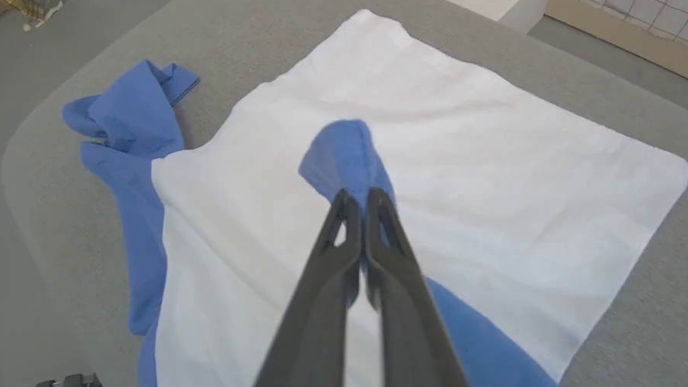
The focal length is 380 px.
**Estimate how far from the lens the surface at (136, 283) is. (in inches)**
Around 12.2 inches

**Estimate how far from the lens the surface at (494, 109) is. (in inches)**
Around 13.0 inches

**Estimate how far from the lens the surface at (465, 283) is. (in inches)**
Around 10.6 inches

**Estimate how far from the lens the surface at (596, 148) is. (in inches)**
Around 11.9 inches

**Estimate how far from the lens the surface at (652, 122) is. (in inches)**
Around 12.5 inches

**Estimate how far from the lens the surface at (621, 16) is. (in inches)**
Around 28.4 inches

